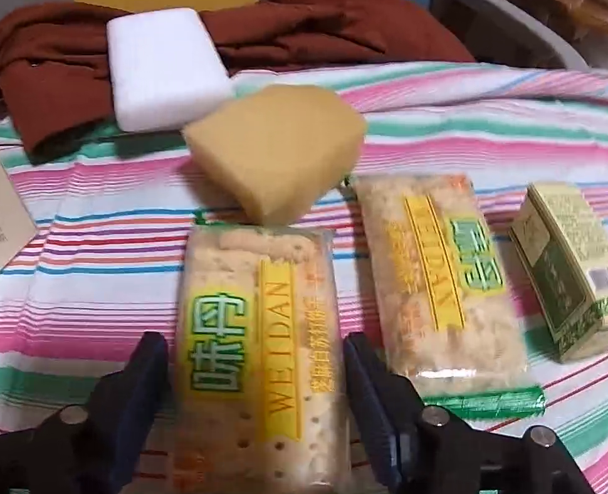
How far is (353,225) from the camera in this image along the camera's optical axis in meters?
0.16

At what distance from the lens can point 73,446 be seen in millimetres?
60

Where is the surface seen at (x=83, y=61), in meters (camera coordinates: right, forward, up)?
(-0.129, 0.184, 0.113)

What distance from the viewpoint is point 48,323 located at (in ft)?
0.40

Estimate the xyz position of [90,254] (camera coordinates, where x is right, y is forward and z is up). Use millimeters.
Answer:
(-88, 143, -4)

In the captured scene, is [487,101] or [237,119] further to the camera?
[487,101]

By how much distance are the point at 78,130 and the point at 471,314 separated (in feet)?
0.69

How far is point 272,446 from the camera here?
0.09 metres

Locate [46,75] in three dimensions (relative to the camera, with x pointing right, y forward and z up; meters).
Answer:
(-0.147, 0.170, 0.101)

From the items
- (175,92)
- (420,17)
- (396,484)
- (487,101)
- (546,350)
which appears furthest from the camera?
(420,17)

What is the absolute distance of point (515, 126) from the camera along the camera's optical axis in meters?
0.22

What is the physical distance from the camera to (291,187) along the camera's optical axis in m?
0.14

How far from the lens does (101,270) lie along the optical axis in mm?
139

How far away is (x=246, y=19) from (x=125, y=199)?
14.4 cm

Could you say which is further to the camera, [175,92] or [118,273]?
[175,92]

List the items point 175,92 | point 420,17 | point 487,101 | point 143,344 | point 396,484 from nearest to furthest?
point 396,484
point 143,344
point 175,92
point 487,101
point 420,17

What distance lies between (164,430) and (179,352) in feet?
0.09

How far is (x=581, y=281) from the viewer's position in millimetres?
115

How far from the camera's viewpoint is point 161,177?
0.17m

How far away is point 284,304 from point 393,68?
0.652ft

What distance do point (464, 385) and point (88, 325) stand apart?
0.426ft

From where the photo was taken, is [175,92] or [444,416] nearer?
[444,416]

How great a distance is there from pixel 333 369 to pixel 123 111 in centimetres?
14.0
